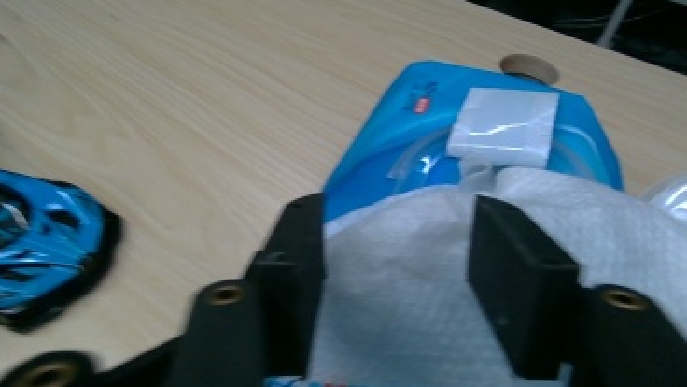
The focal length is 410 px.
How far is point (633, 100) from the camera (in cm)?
31.6
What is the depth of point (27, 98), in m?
0.285
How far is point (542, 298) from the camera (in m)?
0.067
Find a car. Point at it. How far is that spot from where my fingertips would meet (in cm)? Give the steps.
Where the fingertips would meet: at (390, 220), depth ≈ 11.2 cm
Car: at (19, 243), depth ≈ 18.2 cm
Forward = object depth − fingertip depth = 18.2 − 11.2 = 7.0 cm
Right of the fingertips ≈ -16.2 cm
Down from the fingertips ≈ 1.5 cm
Total distance = √(forward² + right² + down²) = √(7.0² + (-16.2)² + 1.5²) = 17.7 cm
